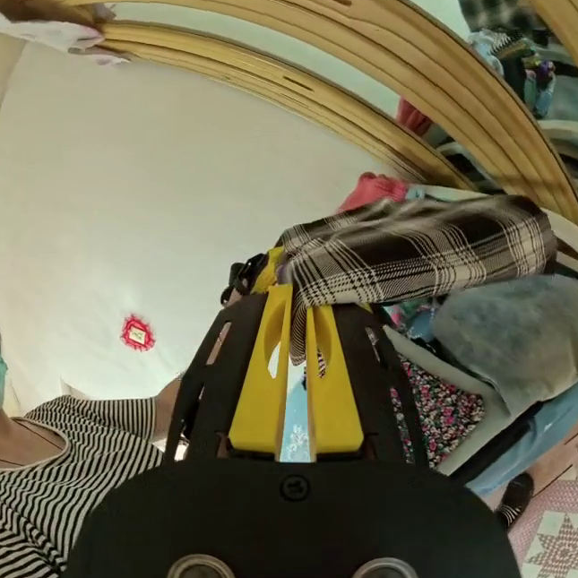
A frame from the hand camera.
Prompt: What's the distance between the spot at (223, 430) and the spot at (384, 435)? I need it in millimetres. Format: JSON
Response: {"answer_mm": 45}

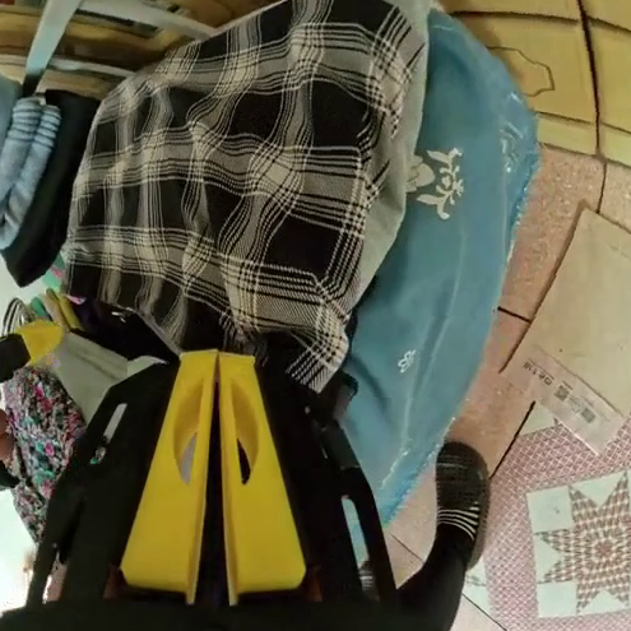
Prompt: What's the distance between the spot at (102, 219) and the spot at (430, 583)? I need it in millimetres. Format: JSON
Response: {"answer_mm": 716}

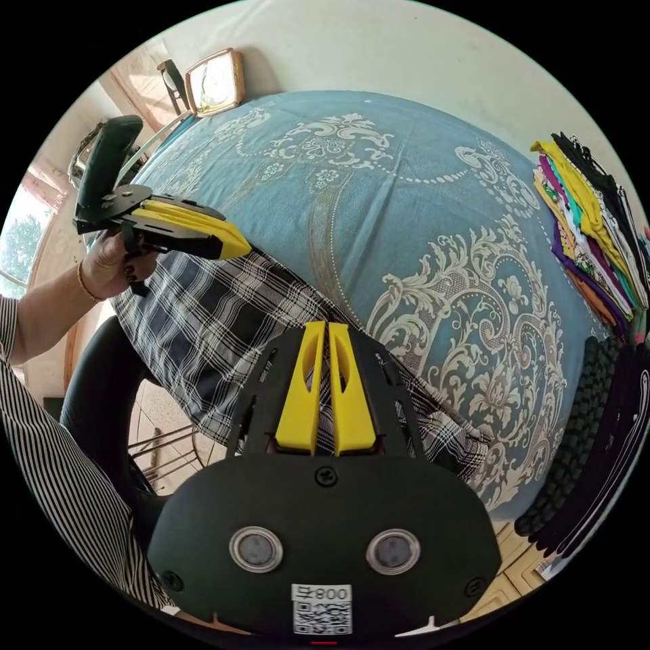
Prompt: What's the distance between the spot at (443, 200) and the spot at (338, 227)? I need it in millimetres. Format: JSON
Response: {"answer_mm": 225}

